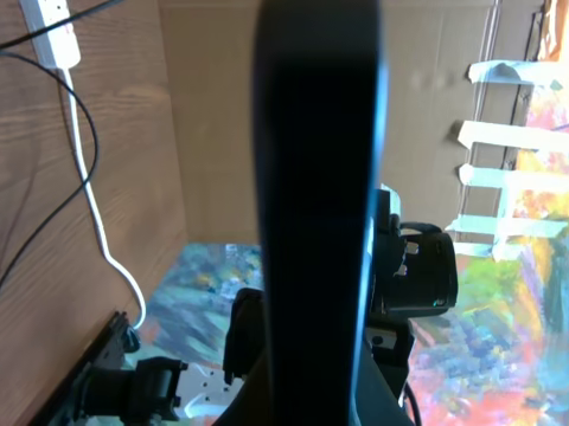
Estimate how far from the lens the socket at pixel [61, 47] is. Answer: The depth is 506 millimeters.
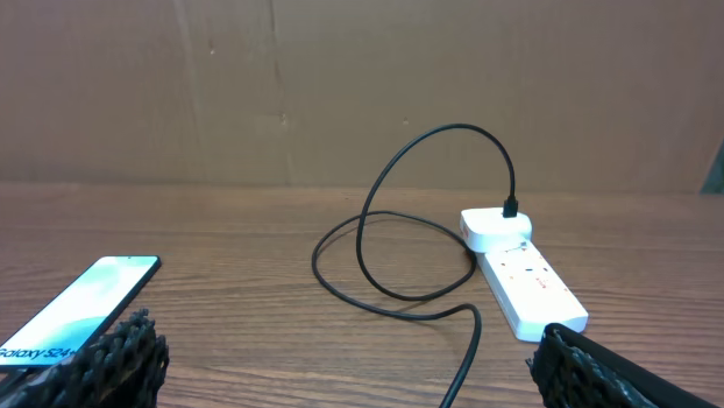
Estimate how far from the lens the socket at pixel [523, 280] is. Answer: The depth is 361 millimeters.
